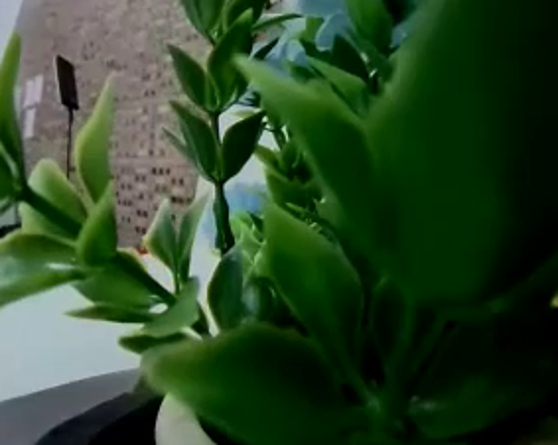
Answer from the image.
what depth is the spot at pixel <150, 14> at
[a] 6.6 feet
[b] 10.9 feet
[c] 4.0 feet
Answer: [a] 6.6 feet
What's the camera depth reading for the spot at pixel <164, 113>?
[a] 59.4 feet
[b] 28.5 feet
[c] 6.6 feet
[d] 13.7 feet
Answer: [c] 6.6 feet
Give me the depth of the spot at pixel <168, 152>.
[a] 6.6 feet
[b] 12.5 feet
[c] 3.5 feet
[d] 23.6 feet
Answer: [a] 6.6 feet
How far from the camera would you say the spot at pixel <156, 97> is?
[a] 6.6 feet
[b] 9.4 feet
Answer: [a] 6.6 feet
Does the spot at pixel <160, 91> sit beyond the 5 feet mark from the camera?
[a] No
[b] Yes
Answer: [b] Yes
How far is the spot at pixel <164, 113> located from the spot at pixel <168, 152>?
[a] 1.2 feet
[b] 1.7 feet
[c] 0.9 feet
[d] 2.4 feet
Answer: [c] 0.9 feet
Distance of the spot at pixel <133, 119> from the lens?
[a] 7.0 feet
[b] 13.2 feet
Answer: [a] 7.0 feet
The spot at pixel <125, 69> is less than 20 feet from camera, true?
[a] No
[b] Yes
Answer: [b] Yes
